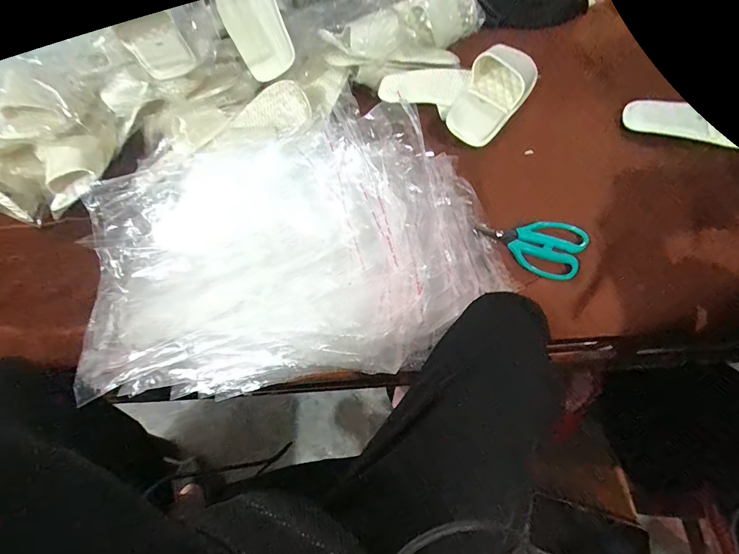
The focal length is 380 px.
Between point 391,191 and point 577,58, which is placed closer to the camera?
point 391,191

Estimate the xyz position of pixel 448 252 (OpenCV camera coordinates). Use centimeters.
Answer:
(9.5, -3.0, 45.5)

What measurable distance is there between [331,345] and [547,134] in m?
0.49

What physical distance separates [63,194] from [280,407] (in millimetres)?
816

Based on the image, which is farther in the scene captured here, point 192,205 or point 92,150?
point 92,150

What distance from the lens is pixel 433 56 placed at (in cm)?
73.0

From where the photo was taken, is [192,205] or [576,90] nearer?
[192,205]

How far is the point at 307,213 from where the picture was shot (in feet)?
1.75

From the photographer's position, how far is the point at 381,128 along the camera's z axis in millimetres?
538

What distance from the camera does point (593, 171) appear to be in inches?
22.94

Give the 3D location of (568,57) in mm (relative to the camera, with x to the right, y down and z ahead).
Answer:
(393, -433, 750)

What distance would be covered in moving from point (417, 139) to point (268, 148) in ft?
0.70

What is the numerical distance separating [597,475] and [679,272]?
356mm

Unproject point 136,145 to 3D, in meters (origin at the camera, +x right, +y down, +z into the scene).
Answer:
(-0.460, -0.260, 0.749)

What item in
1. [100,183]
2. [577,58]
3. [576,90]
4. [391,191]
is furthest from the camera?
[577,58]

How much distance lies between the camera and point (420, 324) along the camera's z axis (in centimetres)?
41.1

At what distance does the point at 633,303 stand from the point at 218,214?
585 millimetres

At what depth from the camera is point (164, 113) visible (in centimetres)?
70.5

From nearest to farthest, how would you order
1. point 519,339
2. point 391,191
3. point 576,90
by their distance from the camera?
point 519,339, point 391,191, point 576,90

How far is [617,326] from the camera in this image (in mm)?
426

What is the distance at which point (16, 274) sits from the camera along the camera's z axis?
28.44 inches

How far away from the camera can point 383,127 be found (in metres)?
0.54

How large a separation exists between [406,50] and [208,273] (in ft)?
1.72
